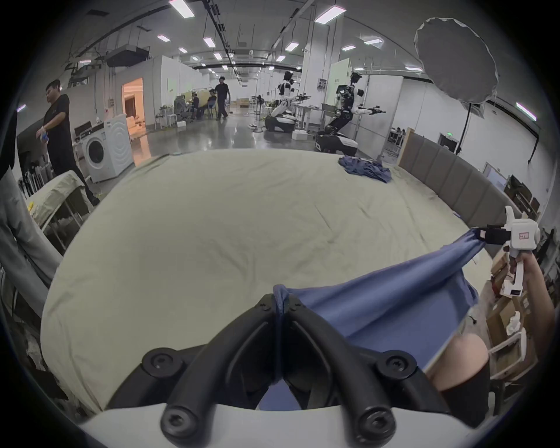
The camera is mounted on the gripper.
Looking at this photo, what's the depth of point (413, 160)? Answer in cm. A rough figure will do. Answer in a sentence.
The depth of point (413, 160) is 101 centimeters.
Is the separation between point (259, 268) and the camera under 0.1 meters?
no
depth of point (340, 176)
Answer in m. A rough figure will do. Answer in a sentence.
Point (340, 176) appears at a camera distance of 0.73 meters.
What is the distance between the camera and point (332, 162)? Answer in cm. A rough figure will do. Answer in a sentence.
The range from the camera to point (332, 162) is 89 centimeters.
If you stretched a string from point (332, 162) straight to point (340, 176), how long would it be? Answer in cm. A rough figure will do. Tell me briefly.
Straight-line distance, point (332, 162) to point (340, 176): 21 centimeters.
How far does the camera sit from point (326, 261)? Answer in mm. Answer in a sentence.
The distance from the camera to point (326, 261) is 349 millimeters.
